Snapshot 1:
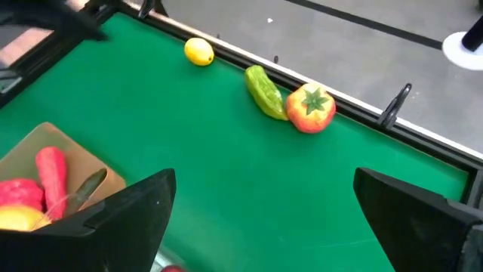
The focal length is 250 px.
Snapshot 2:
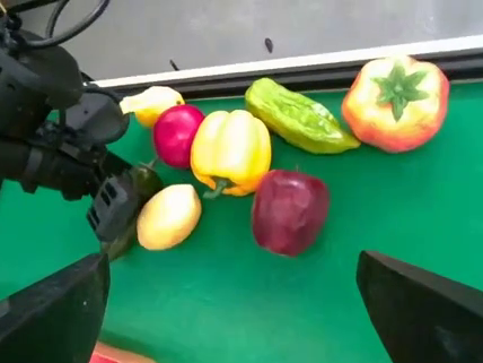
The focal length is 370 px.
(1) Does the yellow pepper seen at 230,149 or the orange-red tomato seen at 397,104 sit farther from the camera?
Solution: the yellow pepper
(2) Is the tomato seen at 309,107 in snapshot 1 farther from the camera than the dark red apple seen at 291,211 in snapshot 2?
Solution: yes
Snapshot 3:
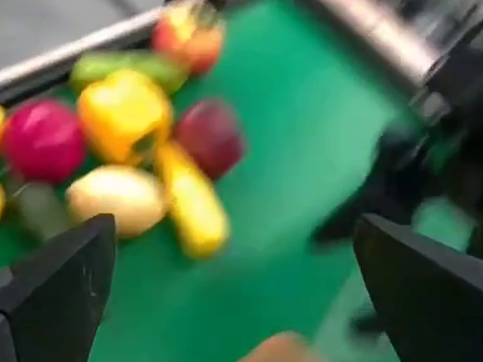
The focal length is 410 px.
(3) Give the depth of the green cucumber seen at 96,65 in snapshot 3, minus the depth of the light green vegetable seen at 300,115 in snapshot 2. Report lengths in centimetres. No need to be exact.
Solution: 6 cm
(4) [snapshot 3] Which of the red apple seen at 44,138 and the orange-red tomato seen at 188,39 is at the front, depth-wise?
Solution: the red apple
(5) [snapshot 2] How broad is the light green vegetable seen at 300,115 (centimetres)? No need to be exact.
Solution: around 5 cm
